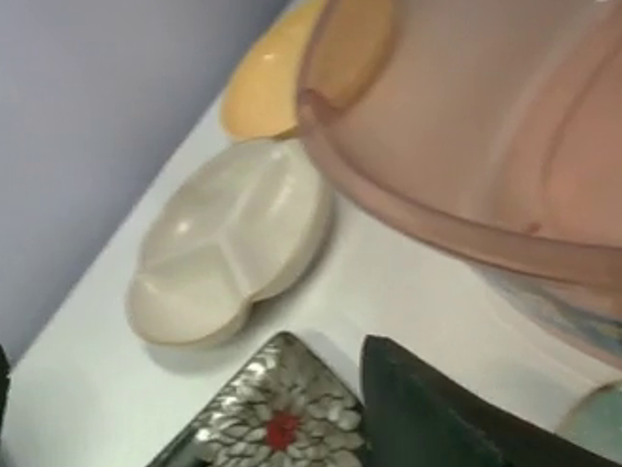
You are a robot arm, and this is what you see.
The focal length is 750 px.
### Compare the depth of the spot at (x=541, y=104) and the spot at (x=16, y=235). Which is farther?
the spot at (x=16, y=235)

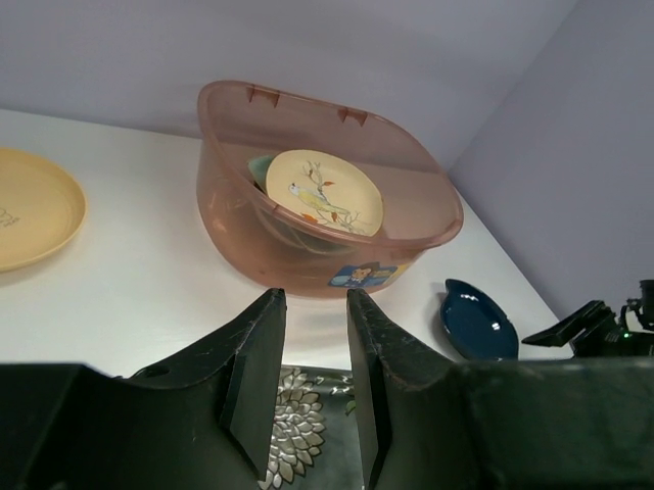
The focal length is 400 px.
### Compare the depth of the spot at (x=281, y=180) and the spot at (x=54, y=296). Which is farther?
the spot at (x=281, y=180)

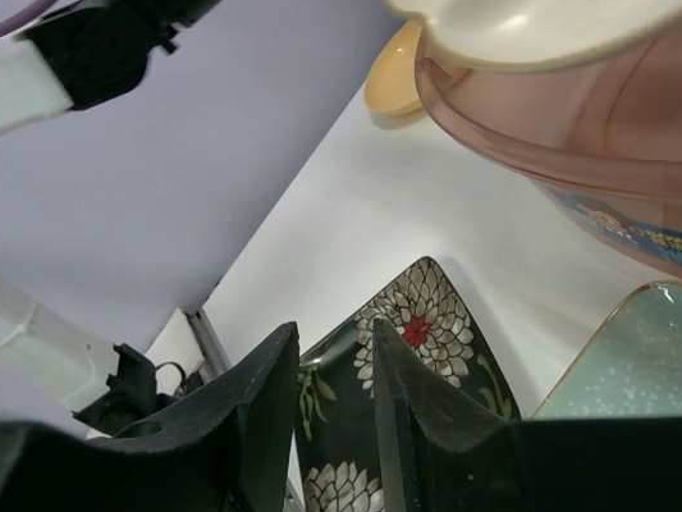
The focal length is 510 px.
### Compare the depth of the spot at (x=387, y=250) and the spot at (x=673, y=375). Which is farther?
the spot at (x=387, y=250)

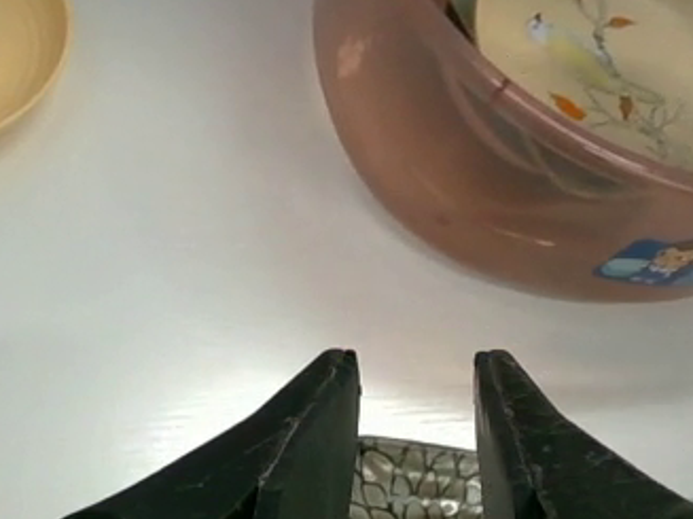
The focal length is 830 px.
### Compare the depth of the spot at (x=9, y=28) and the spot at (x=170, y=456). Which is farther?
the spot at (x=9, y=28)

